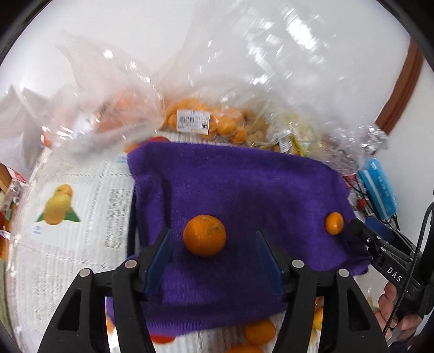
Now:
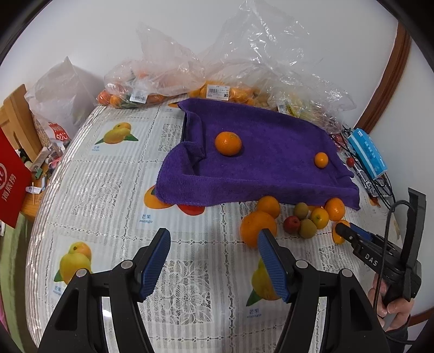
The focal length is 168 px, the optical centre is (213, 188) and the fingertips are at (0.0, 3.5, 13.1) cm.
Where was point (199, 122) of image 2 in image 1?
[158, 192]
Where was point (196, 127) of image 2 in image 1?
[154, 206]
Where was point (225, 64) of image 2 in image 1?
[196, 85]
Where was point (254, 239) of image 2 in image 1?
out of view
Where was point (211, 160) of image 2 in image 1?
[180, 263]
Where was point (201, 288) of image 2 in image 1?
out of view
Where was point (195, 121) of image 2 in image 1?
[152, 193]
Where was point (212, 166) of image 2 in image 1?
[182, 275]
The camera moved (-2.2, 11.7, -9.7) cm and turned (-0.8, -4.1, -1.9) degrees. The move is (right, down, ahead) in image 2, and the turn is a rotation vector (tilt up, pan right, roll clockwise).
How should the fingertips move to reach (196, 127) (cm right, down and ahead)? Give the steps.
Same point in image 1: (154, 206)
Lens distortion: small
With the camera's turn undone = (154, 206) rotated by (0.8, 4.1, 1.9) degrees = (167, 202)
Shift in y = 202 - 127 = 75 px
Pixels from centre = 202 - 188 = 14 px
Depth = (focal length · move down - pixels from centre · move ahead) / shift = (168 · 11.7 - 14 · (-9.7)) / 75 = (1965.6 - (-135.8)) / 75 = 2101.4 / 75 = 28.0 cm
Right of the camera ≈ -3.0 cm
Down from the camera ≈ -10.7 cm
Offset = (right, down, depth) - fingertips = (-3.0, -10.7, 28.0) - (0.0, 3.5, 13.1) = (-3.0, -14.2, 14.9) cm
If I closed now, would that point be between the fingertips? no
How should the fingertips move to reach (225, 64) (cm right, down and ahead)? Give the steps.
Same point in image 1: (196, 85)
Lens distortion: too large to triangulate
Depth by eye ≈ 22.6 cm
Right of the camera ≈ 1.9 cm
Down from the camera ≈ -21.0 cm
Offset = (right, down, depth) - fingertips = (1.9, -21.0, 22.6) - (0.0, 3.5, 13.1) = (1.9, -24.5, 9.5) cm
If I closed now, would that point be between the fingertips? no
